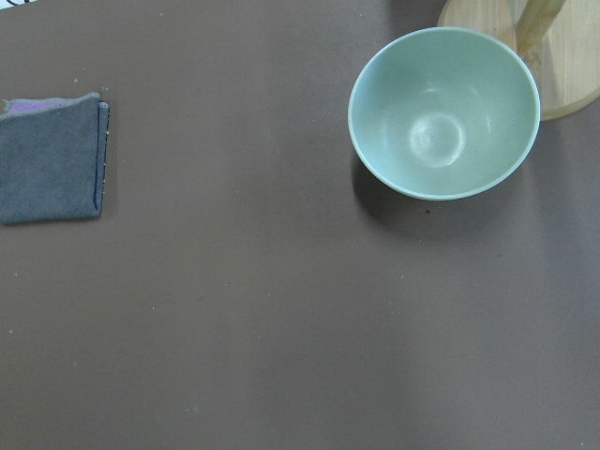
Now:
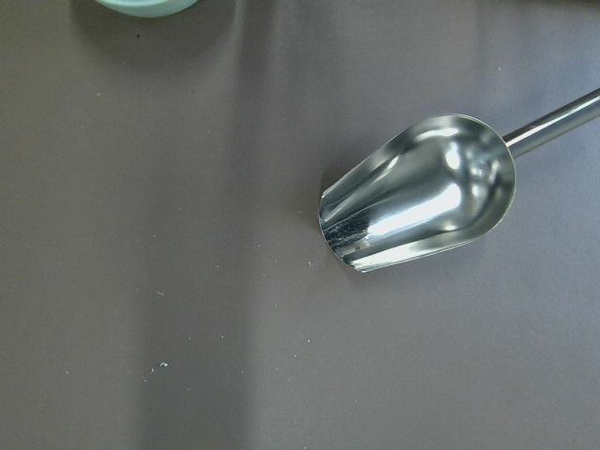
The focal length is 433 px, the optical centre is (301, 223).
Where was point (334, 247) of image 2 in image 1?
out of view
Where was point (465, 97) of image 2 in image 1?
out of view
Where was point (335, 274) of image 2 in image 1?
out of view
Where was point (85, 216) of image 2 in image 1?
[418, 407]
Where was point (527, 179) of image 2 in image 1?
out of view
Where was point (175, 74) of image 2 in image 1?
[476, 242]
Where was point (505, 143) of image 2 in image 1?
out of view
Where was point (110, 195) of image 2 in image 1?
[438, 381]
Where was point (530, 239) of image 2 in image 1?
out of view
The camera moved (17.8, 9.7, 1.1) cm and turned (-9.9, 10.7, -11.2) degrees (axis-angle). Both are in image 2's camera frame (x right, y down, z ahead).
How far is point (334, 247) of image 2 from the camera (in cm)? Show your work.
Match in image 1: out of view, so can't triangulate
Depth by eye: about 35.2 cm
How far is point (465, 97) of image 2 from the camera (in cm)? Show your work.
Match in image 1: out of view, so can't triangulate
Depth by eye: about 36.0 cm
